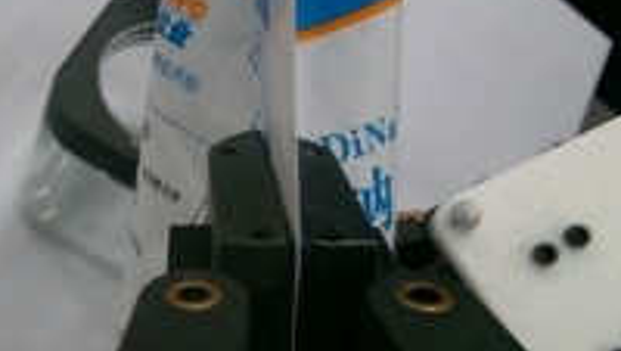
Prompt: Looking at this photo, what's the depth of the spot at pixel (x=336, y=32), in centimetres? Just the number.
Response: 13.7

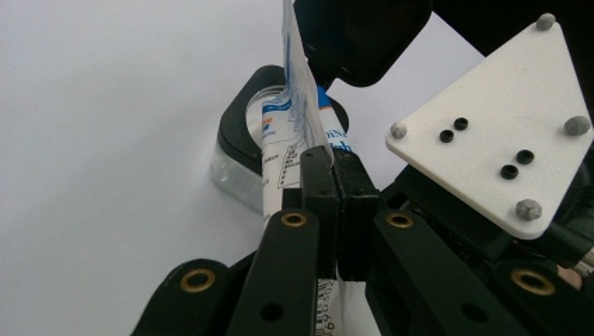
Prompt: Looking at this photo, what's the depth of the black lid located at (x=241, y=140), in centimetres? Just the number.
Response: 17.7

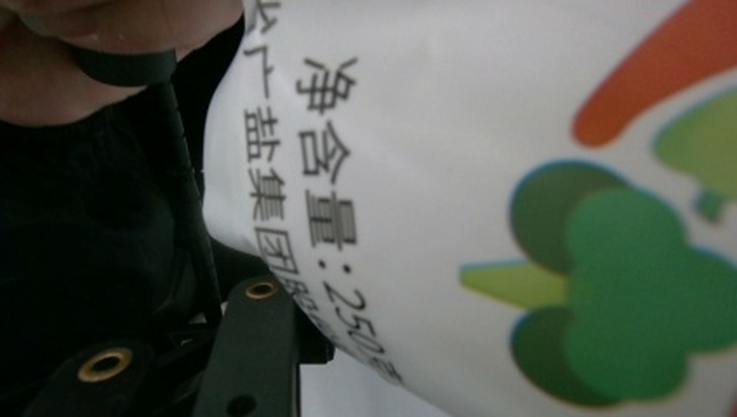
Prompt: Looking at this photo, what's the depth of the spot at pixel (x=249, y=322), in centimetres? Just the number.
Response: 8.5

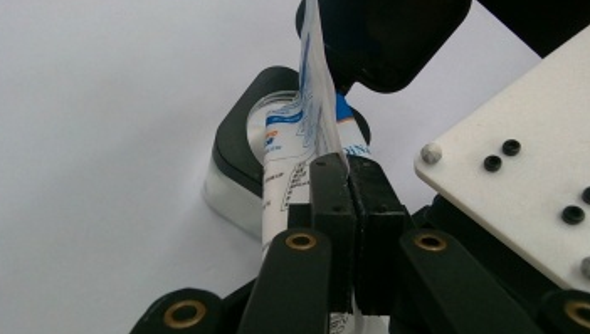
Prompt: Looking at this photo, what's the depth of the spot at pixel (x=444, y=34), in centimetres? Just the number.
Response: 17.8

